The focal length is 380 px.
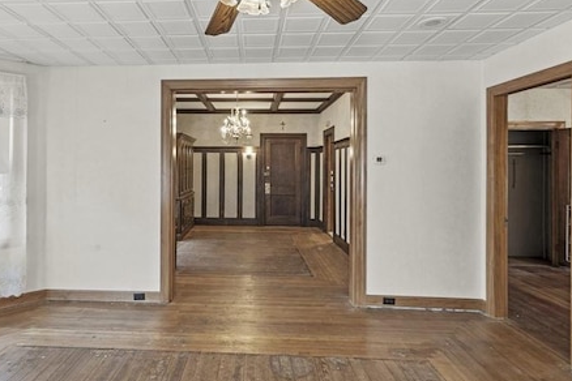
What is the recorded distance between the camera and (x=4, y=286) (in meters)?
3.57

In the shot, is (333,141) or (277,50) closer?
(277,50)

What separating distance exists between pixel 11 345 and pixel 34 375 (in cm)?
62

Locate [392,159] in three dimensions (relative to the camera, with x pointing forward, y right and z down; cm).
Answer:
(416, 109, -34)

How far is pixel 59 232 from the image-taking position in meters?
3.94

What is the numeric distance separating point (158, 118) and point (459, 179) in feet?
10.6

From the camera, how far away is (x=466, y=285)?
4.27 meters

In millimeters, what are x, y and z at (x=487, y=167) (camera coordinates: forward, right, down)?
(4125, 1996, -250)

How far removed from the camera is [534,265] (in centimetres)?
617

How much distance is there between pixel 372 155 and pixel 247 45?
5.77ft

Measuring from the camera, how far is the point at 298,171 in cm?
895

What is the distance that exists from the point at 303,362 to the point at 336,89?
2681mm

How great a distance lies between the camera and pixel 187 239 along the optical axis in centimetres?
728

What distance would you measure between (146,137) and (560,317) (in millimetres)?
4531

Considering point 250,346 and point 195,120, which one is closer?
point 250,346

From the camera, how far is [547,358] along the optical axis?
333 cm

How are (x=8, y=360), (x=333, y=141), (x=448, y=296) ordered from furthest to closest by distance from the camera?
(x=333, y=141)
(x=448, y=296)
(x=8, y=360)

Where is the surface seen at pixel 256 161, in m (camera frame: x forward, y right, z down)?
(8.88, -0.74, -0.71)

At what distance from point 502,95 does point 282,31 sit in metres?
2.36

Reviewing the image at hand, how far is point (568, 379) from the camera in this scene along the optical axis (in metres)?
3.04

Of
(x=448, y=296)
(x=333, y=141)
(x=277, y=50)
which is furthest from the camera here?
(x=333, y=141)

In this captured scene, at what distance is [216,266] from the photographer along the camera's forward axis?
5.45m

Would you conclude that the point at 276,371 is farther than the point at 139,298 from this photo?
No
